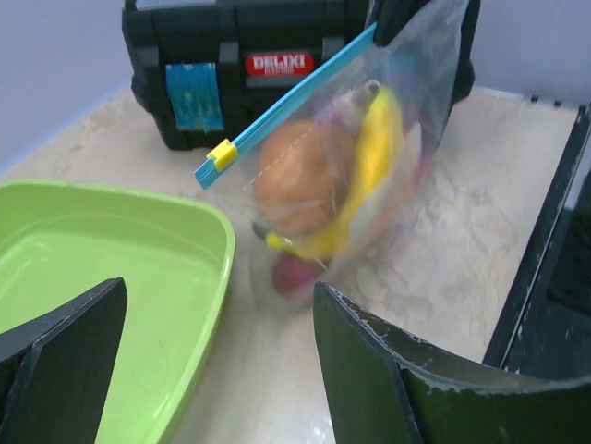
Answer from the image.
Operator: Can you confirm the jaws are lined up with the bag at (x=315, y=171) to within 2.7 centimetres?
a. Yes
b. No
Robot: b
Operator: please estimate depth for the bag
a. 14.0 centimetres
b. 24.9 centimetres
Robot: b
